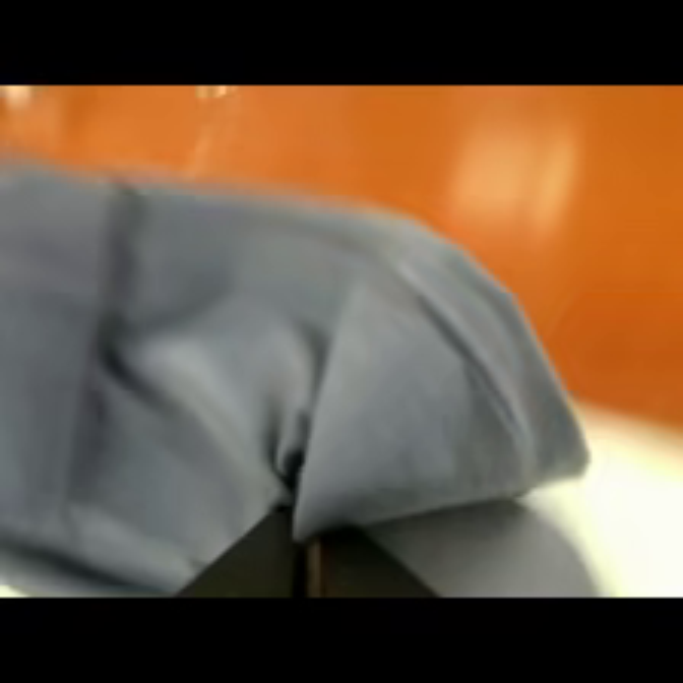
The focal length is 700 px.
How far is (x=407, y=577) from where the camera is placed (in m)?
0.14

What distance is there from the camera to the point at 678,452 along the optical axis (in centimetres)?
62.0

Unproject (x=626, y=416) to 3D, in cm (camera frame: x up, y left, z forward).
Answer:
(-3.3, -29.5, 62.5)

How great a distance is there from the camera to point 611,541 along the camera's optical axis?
0.60m

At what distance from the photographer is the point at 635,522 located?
60.6cm

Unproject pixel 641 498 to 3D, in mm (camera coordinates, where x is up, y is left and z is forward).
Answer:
(-104, -302, 614)

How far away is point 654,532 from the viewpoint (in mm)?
599

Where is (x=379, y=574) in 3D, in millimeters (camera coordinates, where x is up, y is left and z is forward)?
(-40, -17, 142)

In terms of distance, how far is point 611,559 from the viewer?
0.59 meters

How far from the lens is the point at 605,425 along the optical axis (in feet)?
2.13

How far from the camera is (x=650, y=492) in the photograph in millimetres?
614

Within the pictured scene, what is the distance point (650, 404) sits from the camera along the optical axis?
0.61 metres
